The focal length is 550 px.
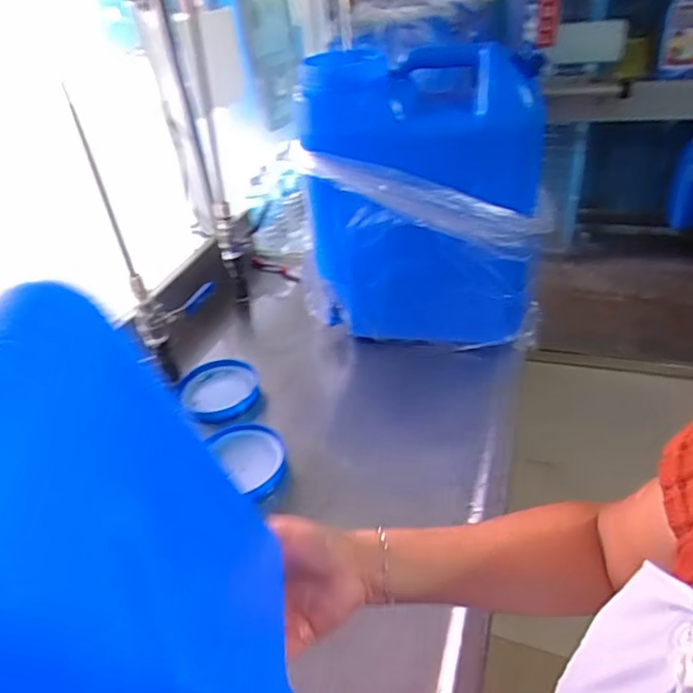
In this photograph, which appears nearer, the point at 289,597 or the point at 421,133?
the point at 289,597

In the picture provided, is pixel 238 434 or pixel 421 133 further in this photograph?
pixel 238 434

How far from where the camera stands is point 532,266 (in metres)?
0.780

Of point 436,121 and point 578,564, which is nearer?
point 578,564

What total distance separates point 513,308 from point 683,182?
2001mm

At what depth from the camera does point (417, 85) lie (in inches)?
28.29

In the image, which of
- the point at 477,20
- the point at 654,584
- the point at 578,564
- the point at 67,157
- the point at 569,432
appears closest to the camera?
the point at 654,584

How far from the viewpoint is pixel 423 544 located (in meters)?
0.460

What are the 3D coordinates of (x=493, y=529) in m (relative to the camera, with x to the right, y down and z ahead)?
(0.124, 0.155, 0.463)

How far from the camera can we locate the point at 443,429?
0.885 metres

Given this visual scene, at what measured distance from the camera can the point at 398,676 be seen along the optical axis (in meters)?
0.546

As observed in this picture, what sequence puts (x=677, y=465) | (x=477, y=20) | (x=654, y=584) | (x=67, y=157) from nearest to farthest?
(x=654, y=584) < (x=677, y=465) < (x=67, y=157) < (x=477, y=20)

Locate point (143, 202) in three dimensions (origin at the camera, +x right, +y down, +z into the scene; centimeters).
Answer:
(-40.5, -28.8, 109.4)

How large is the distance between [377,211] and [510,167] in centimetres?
21.7

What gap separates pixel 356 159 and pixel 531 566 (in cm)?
52.0

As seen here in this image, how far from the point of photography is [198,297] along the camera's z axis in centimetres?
84.2

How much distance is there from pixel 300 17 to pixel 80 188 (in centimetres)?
90.7

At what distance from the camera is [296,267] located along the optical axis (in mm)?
1169

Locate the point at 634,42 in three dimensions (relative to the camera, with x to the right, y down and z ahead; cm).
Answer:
(115.4, -121.8, 219.5)

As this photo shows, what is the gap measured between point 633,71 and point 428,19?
156.8cm

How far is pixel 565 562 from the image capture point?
43.4cm

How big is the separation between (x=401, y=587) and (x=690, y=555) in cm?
24.0

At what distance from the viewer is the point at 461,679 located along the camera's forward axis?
1.662ft
